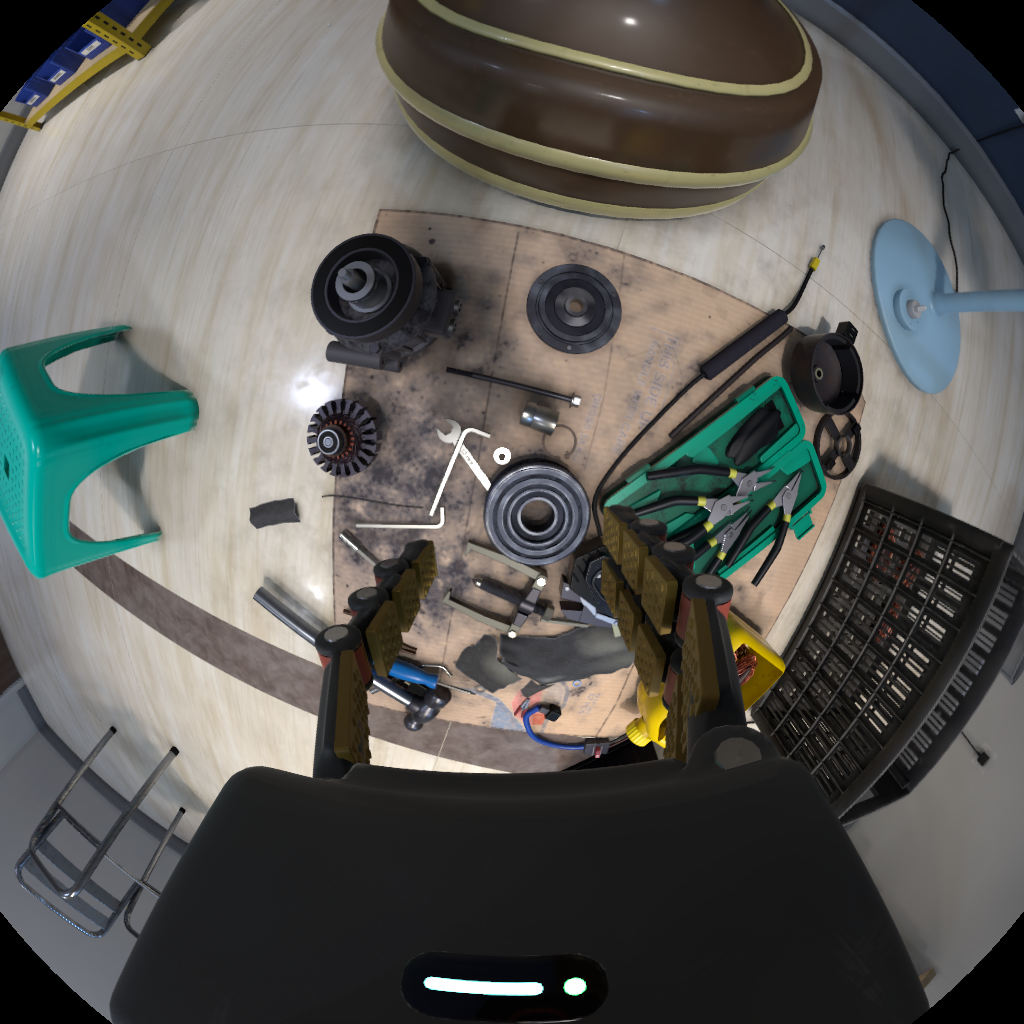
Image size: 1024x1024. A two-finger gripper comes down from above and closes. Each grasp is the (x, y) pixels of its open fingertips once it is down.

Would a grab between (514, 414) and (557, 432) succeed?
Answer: Yes

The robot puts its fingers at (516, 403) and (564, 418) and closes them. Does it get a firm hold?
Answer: Yes

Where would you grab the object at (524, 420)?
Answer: [[530, 437], [546, 396]]

